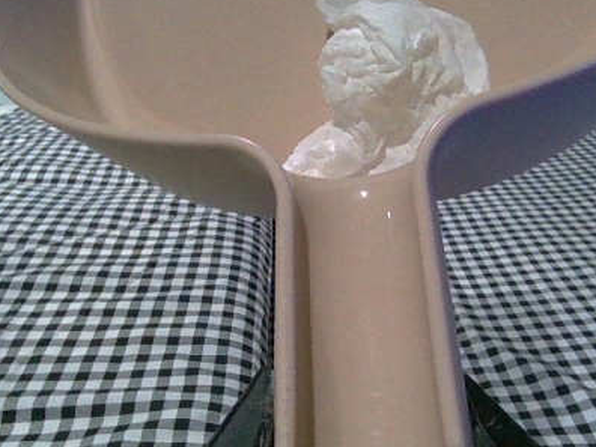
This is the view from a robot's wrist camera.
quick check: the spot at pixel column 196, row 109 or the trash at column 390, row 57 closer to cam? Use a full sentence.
Of the trash at column 390, row 57 and the spot at pixel column 196, row 109, the one nearer the lens is the trash at column 390, row 57.
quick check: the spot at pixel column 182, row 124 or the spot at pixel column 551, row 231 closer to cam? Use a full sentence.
Of the spot at pixel column 551, row 231 and the spot at pixel column 182, row 124, the one nearer the lens is the spot at pixel column 182, row 124.
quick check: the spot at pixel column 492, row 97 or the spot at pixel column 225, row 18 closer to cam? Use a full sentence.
Of the spot at pixel column 225, row 18 and the spot at pixel column 492, row 97, the one nearer the lens is the spot at pixel column 492, row 97.
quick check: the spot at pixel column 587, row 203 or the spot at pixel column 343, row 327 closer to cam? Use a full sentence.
Of the spot at pixel column 343, row 327 and the spot at pixel column 587, row 203, the one nearer the lens is the spot at pixel column 343, row 327.
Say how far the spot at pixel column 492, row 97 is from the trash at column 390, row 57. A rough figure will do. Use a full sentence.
The distance from the spot at pixel column 492, row 97 to the trash at column 390, row 57 is 0.07 m.
